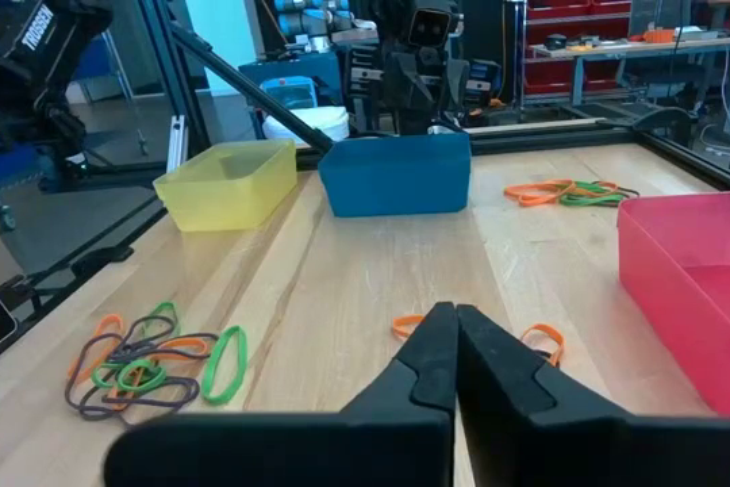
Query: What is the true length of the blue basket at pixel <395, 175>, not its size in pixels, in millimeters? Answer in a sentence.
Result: The length of the blue basket at pixel <395, 175> is about 173 millimetres.
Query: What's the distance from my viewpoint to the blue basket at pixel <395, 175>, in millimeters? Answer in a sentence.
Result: From where the picture was taken, the blue basket at pixel <395, 175> is about 510 millimetres away.
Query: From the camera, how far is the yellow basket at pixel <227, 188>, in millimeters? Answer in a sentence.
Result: The yellow basket at pixel <227, 188> has a depth from the camera of 513 millimetres.
